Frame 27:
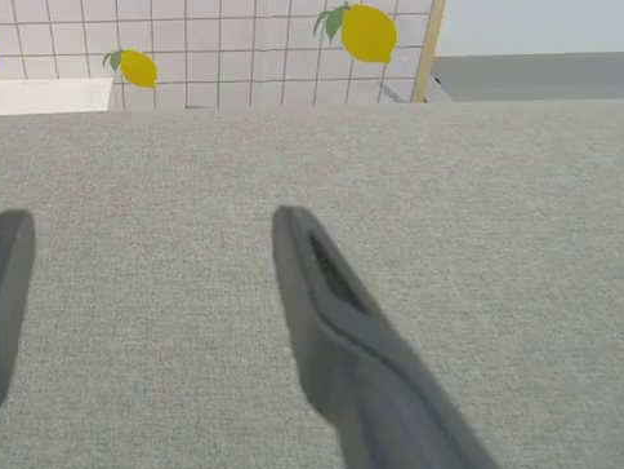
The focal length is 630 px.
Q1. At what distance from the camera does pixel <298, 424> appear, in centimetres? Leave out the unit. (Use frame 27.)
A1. 24

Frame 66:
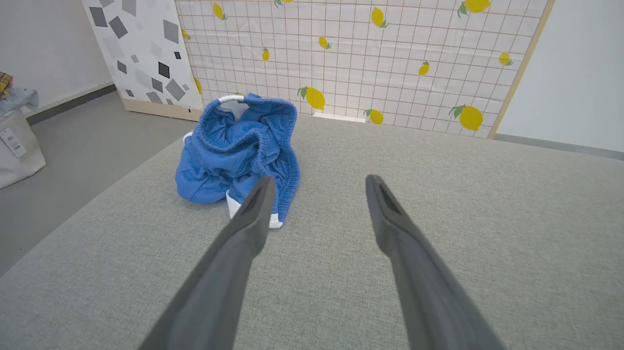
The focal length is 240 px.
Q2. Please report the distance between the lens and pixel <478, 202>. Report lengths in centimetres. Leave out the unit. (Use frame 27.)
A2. 36

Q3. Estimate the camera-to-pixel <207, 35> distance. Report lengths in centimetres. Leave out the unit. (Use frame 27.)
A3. 87

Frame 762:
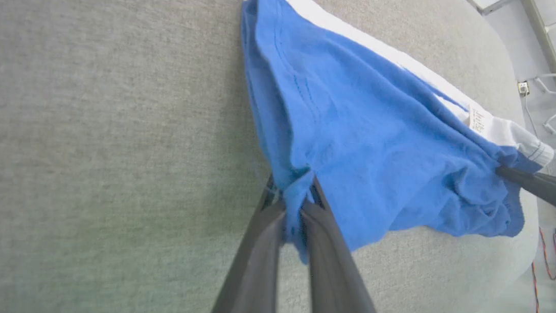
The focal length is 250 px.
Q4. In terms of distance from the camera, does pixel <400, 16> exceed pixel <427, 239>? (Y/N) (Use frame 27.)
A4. Y

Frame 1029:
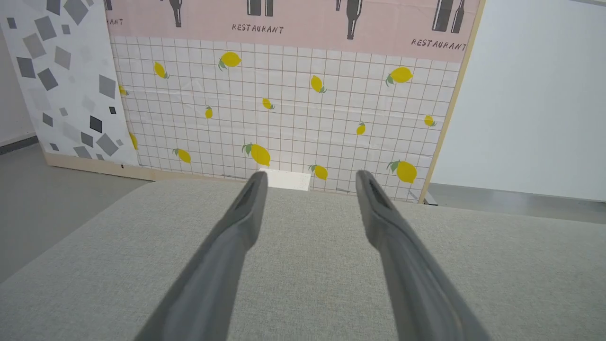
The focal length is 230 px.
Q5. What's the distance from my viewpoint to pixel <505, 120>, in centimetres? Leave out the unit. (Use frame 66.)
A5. 97

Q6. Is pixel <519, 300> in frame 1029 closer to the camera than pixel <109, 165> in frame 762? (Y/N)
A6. N

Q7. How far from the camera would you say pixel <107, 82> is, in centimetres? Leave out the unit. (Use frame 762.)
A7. 11

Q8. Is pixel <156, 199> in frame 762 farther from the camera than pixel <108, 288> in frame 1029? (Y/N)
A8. N

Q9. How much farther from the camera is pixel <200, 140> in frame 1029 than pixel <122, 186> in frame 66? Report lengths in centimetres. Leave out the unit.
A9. 62

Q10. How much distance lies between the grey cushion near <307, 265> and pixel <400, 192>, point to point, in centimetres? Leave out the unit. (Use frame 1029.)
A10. 77

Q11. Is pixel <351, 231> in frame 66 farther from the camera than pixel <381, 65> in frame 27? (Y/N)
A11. N

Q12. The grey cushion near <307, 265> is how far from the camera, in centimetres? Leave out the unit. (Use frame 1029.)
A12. 27

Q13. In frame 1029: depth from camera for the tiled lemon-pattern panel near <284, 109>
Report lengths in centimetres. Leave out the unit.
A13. 85

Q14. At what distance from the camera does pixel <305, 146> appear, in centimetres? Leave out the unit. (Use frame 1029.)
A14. 90

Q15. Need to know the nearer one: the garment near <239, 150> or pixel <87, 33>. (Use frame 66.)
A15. garment near <239, 150>

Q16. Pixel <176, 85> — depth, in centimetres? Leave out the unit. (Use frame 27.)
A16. 92

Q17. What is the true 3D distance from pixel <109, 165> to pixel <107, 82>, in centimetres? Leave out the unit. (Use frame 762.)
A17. 4

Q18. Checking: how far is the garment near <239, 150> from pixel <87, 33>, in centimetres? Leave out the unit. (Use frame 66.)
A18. 178

